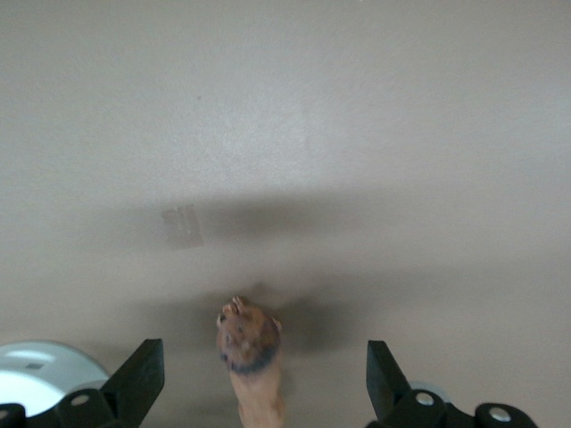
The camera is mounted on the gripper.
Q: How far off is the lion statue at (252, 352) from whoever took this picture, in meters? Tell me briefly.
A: Relative to the camera, the lion statue at (252, 352) sits at a depth of 0.203 m.
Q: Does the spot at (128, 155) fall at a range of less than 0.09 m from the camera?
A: Nope
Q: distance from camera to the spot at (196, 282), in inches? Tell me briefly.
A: The camera sees the spot at (196, 282) at a depth of 9.4 in.
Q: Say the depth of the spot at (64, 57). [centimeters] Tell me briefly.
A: The spot at (64, 57) sits 21.1 cm from the camera.
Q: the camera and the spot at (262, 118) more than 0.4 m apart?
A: Nope
